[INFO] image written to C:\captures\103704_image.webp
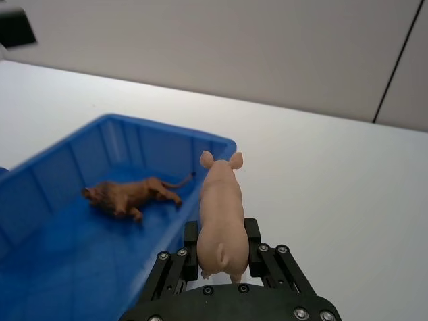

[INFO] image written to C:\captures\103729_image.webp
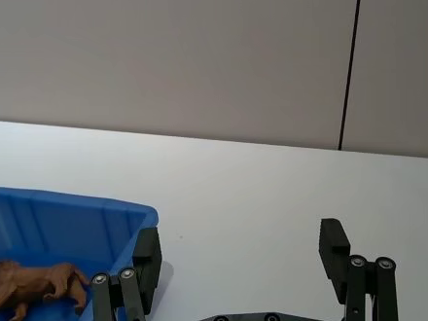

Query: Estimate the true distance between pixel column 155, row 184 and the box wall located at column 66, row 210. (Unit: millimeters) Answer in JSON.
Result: {"result_mm": 159}
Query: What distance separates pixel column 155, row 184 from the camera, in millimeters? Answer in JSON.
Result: {"result_mm": 501}
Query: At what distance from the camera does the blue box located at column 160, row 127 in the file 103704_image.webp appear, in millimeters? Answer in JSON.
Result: {"result_mm": 308}
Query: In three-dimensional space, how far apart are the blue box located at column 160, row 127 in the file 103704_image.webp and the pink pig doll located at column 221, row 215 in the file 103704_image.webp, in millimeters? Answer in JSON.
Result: {"result_mm": 179}
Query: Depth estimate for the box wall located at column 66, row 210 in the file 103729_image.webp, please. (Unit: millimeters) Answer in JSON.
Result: {"result_mm": 354}
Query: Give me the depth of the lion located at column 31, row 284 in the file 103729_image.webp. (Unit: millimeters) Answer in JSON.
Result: {"result_mm": 337}
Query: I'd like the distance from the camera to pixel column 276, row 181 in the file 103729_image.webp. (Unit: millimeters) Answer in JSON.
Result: {"result_mm": 499}
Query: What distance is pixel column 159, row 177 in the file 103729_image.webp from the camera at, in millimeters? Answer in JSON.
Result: {"result_mm": 513}
